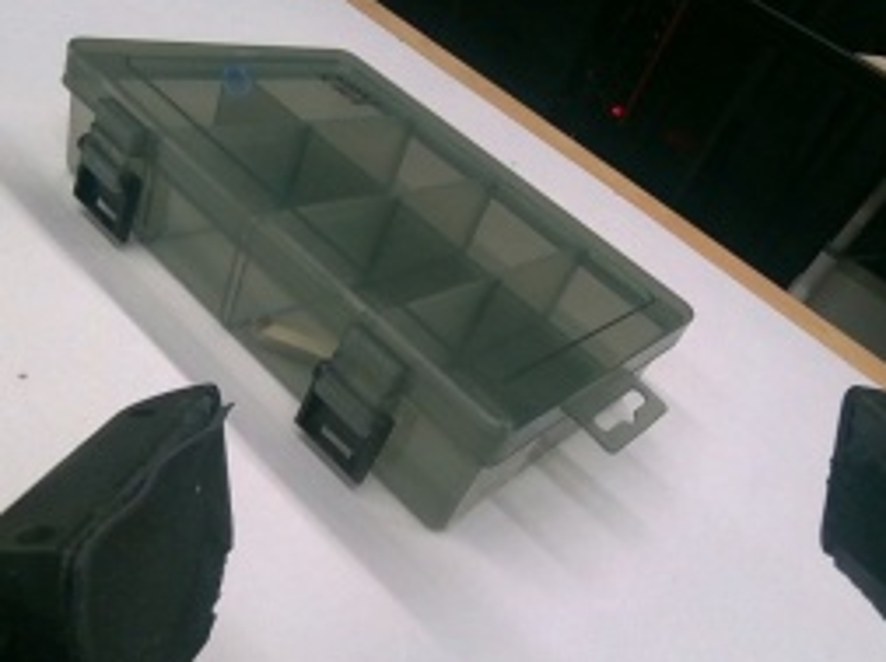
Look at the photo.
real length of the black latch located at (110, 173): 4.1 centimeters
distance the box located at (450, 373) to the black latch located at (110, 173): 13.3 centimeters
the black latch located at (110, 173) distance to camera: 23.9 centimeters
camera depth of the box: 19.4 centimeters
